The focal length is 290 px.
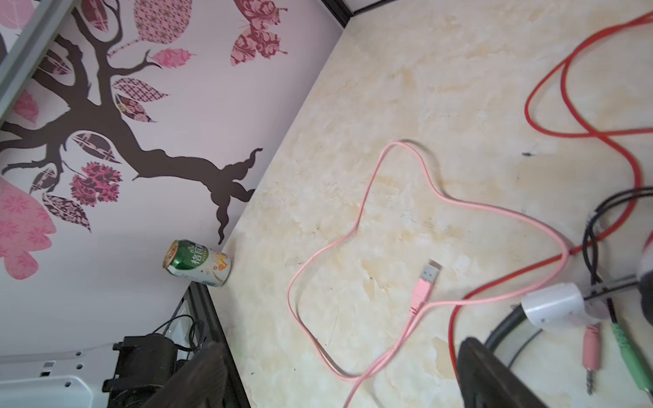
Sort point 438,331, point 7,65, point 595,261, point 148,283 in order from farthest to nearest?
point 148,283, point 7,65, point 438,331, point 595,261

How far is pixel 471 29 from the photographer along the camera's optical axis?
38.6cm

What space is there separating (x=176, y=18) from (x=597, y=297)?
2.479 feet

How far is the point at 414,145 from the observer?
38.1 centimetres

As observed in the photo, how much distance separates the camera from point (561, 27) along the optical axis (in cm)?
29.2

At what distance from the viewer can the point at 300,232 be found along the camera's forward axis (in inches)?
19.41

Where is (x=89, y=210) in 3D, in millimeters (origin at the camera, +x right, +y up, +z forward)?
(-477, -11, 607)

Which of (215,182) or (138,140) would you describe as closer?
(138,140)

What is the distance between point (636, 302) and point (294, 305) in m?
0.36

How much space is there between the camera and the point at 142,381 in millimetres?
383

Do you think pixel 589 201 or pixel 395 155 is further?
pixel 395 155

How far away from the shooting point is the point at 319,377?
1.141 feet

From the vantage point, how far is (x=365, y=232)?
0.39 meters

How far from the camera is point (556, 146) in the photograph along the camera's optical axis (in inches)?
9.94

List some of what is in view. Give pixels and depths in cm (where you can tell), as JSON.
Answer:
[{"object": "pink-and-silver plug", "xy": [425, 285], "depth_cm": 29.4}, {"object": "pink cable", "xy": [401, 148]}, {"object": "can", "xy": [199, 264], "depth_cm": 57.0}]

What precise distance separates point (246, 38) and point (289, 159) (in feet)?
0.96

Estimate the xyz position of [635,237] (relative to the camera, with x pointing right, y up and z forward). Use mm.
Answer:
(218, -22, 194)

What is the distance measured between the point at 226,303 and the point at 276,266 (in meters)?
0.15
